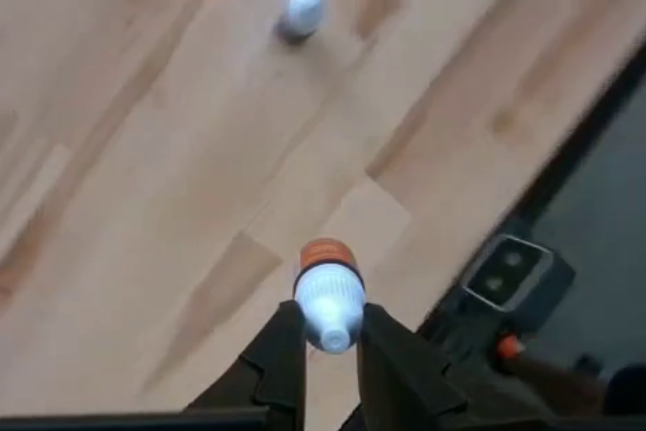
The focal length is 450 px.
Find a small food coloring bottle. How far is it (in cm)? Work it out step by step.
Pixel: (329, 291)
Endpoints: (294, 295), (365, 295)
Span in the image = 365 − 294 = 71 px
Physical span ≈ 1.7 cm
Depth = focal length × physical span ÷ span in the image = 450 × 1.7 ÷ 71 = 10.8 cm
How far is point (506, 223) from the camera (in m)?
0.290
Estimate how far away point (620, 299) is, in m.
0.332
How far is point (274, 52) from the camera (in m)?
0.242
